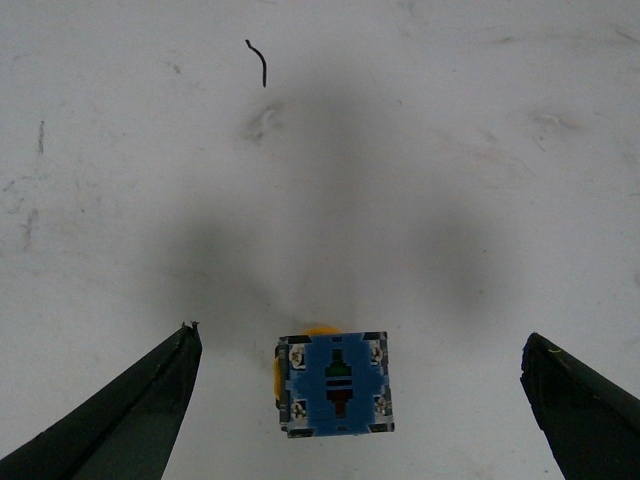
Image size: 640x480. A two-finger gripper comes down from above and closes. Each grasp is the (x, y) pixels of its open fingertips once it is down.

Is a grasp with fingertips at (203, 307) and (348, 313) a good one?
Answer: No

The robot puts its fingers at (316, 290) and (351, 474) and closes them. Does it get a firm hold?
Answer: Yes

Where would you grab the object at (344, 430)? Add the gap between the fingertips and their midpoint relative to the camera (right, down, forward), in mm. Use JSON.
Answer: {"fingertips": [[252, 381], [401, 377]], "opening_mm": 56, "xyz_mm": [3, 50, 148]}

